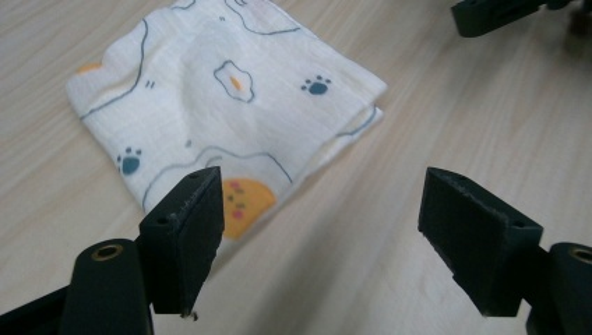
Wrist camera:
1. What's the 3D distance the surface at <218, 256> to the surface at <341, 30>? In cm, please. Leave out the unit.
18.5
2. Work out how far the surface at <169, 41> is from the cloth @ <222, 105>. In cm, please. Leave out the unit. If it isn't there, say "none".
6.3
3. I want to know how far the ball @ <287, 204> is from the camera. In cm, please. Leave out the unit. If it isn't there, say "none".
none
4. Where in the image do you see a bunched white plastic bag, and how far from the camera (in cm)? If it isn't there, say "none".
none
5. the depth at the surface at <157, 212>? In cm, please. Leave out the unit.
7.1
